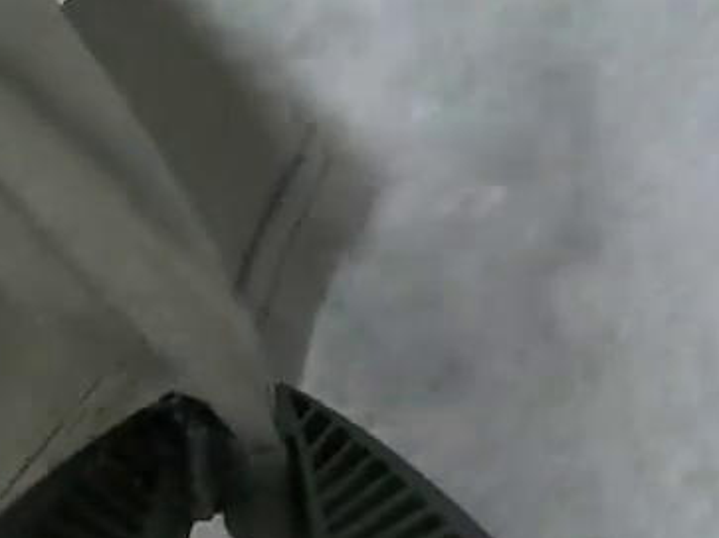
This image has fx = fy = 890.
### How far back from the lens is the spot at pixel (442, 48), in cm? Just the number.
22.0

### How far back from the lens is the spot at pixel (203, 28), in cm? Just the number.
19.5

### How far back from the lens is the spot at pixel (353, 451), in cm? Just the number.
11.5

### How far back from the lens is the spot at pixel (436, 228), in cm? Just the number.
22.5

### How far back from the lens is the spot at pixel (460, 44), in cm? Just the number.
22.2

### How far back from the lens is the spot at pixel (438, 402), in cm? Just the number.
23.1

